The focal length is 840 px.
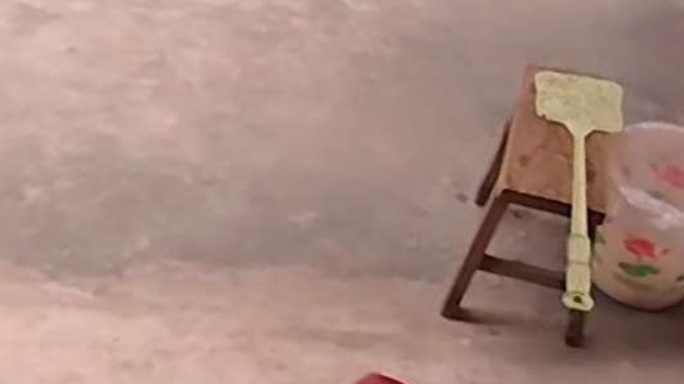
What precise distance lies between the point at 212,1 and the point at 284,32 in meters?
0.252

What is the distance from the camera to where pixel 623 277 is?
1292 mm

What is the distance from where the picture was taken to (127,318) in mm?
1320

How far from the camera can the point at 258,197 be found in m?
1.537

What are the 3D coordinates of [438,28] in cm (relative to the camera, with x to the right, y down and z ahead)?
(21.6, -36.7, 187.5)

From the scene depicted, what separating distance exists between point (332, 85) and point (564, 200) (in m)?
0.708

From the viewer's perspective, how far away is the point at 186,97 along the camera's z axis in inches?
71.21

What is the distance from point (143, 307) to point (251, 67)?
0.685m

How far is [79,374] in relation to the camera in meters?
1.222

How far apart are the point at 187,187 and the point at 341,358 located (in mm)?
490

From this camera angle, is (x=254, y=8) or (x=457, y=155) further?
(x=254, y=8)

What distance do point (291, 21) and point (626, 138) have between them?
927 millimetres

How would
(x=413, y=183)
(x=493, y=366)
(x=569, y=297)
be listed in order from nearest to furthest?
(x=569, y=297) → (x=493, y=366) → (x=413, y=183)

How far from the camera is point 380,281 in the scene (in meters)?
1.383

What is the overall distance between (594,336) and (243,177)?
0.710m

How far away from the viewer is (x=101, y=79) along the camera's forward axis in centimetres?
182.3

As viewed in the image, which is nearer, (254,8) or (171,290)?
(171,290)

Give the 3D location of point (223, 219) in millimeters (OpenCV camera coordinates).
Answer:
(-210, 49, 1491)

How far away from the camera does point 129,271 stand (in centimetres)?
139.9

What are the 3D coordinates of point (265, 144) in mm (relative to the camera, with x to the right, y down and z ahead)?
(-153, -94, 1668)

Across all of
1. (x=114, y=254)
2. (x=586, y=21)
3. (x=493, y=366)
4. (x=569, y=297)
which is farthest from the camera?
(x=586, y=21)

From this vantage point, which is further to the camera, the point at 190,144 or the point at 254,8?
the point at 254,8

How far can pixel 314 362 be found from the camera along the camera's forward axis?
4.070 ft
